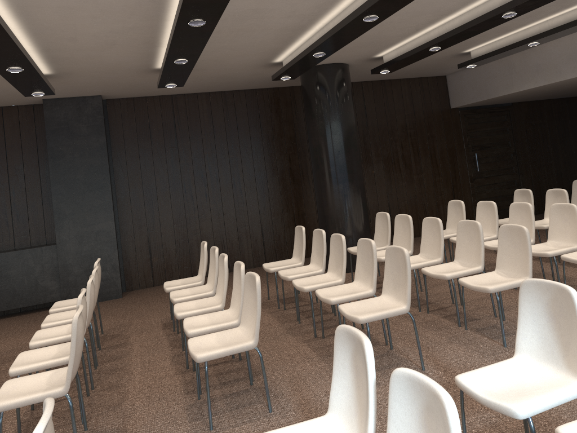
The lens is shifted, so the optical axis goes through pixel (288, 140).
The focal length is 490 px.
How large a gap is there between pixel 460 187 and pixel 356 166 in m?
3.61

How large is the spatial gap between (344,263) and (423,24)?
2.98m

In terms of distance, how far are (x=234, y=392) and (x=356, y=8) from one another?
3343mm

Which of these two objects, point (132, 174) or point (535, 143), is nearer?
point (132, 174)

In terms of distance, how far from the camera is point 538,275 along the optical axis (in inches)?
233

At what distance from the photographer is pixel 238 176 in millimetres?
8705

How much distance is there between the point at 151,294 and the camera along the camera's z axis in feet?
24.9

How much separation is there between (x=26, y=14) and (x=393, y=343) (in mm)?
4179

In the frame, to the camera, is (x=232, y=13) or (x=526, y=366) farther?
(x=232, y=13)

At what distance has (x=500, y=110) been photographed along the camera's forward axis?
1059cm

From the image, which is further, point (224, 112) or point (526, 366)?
point (224, 112)

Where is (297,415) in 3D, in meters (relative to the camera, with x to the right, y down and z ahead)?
(0.06, 1.84, 3.31)

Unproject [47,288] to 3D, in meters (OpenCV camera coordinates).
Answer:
(-3.57, 2.20, 7.31)

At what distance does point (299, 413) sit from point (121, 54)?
13.5 ft

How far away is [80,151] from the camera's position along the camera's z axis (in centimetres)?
759

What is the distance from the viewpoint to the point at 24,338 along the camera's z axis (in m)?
5.99

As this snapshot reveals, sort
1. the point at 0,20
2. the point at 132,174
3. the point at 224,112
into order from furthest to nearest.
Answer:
the point at 224,112
the point at 132,174
the point at 0,20

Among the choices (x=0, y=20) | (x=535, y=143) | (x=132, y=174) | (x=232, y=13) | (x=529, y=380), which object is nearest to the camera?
(x=529, y=380)

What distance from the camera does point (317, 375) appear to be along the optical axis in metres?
3.89

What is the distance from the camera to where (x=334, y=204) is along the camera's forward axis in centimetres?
742

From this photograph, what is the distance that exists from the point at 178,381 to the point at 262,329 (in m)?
1.27

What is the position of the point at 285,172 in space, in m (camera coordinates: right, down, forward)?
(-0.06, 0.59, 8.98)

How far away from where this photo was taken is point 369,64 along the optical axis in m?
8.00
